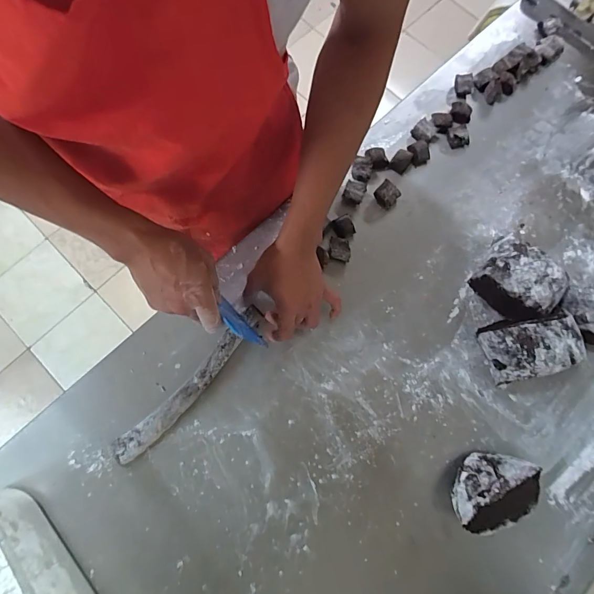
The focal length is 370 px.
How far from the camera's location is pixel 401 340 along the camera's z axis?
51.9cm

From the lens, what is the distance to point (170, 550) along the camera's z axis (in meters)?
0.447

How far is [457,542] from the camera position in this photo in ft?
1.510

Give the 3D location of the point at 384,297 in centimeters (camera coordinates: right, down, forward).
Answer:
(12.9, 0.1, 53.5)

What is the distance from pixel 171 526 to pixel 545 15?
40.56 inches

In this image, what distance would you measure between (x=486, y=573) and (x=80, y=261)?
146.8 cm

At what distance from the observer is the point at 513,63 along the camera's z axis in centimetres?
62.1

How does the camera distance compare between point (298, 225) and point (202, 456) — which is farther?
point (202, 456)

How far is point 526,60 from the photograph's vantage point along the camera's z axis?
61.5 centimetres

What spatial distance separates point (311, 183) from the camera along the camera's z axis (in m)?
0.417

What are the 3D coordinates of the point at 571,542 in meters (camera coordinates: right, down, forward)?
(0.344, 0.307, 0.458)

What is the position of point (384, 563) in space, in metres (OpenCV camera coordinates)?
(0.108, 0.329, 0.451)

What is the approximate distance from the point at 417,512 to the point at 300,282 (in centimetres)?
32.9

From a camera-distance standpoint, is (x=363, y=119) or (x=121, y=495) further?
(x=121, y=495)

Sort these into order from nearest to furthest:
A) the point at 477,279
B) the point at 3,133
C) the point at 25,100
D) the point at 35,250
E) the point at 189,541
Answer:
the point at 25,100 → the point at 3,133 → the point at 189,541 → the point at 477,279 → the point at 35,250

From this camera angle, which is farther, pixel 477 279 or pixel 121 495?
pixel 477 279

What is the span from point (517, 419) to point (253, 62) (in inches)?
20.80

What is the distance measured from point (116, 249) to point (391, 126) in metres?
0.500

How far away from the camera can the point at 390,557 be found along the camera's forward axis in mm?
453

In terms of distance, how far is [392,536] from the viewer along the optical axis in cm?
45.8

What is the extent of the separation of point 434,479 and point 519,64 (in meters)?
0.675

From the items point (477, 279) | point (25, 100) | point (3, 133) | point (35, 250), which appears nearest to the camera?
point (25, 100)

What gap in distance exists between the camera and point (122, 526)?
1.488 feet
